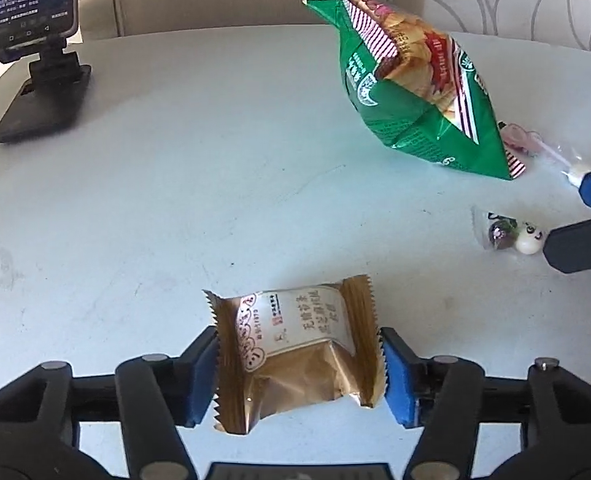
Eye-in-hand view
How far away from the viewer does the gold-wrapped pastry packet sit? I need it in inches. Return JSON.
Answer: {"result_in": 5.4}
